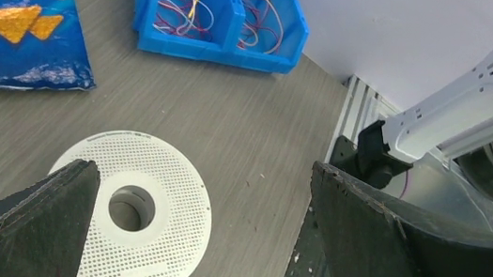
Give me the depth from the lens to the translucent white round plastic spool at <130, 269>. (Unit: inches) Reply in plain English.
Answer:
From the viewpoint of this photo, the translucent white round plastic spool at <130, 269> is 15.3 in away.
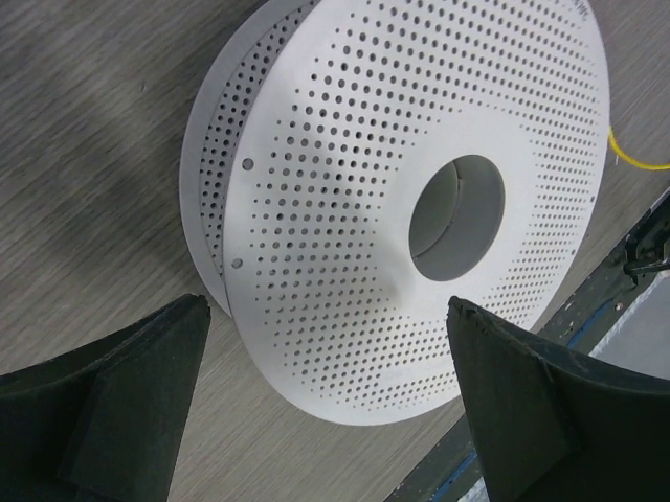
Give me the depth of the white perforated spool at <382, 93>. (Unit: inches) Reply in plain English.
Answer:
From the viewpoint of this photo, the white perforated spool at <382, 93> is 5.1 in away.
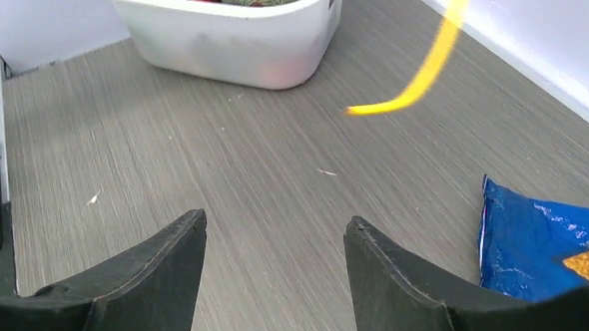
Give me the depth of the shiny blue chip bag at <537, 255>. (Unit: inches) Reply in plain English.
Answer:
From the viewpoint of this photo, the shiny blue chip bag at <537, 255> is 14.5 in away.
